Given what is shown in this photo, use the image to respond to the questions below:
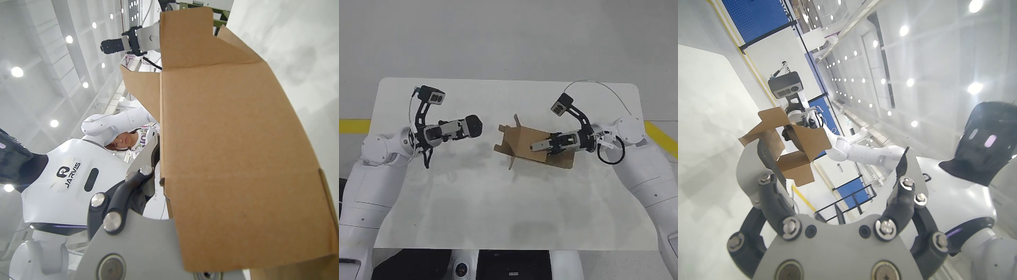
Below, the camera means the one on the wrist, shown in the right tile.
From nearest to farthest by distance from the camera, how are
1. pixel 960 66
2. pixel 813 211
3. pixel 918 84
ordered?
1. pixel 813 211
2. pixel 960 66
3. pixel 918 84

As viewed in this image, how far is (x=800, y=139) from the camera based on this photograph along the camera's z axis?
211 mm

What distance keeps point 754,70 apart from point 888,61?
405.7cm

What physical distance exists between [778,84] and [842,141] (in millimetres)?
401

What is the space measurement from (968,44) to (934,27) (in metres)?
0.887

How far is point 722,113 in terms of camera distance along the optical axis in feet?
1.161

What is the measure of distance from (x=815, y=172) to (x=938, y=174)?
3.296 metres

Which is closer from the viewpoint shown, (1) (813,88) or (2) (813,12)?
(1) (813,88)

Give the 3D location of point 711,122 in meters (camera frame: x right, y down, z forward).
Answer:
(-0.327, -0.051, 0.304)

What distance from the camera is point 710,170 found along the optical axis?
0.816ft

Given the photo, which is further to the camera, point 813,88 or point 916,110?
point 916,110

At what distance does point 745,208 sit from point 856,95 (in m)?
7.088

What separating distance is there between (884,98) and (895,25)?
240.3 cm

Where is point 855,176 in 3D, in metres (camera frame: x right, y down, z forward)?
(0.524, 1.161, 4.286)

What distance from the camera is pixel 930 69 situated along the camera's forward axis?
10.606 feet

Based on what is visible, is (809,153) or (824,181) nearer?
(809,153)

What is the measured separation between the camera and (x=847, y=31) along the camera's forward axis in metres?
4.735

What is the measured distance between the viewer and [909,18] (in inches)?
119.94

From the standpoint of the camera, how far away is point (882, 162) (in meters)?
0.630

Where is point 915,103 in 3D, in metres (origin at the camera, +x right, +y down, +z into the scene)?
(2.464, -1.253, 4.050)

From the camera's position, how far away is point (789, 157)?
291 millimetres

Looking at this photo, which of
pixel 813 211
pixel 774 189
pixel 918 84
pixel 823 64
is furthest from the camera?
pixel 823 64

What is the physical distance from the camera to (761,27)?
6.965 feet
